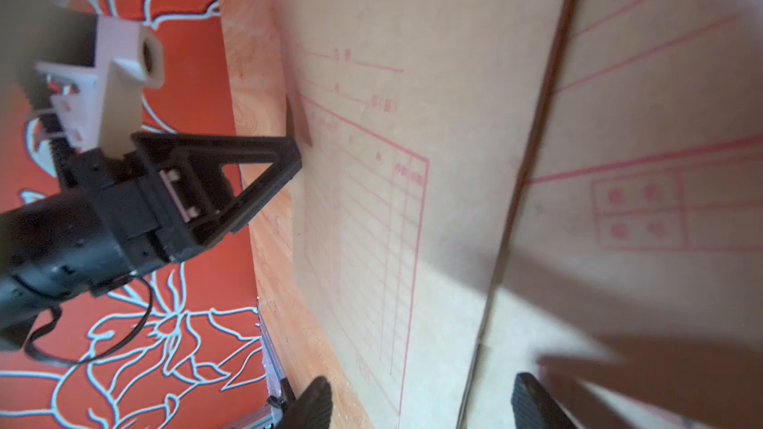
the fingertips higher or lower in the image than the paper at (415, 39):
lower
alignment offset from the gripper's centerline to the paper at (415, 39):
left: 4 mm, up: 93 mm
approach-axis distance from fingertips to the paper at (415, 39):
59 mm
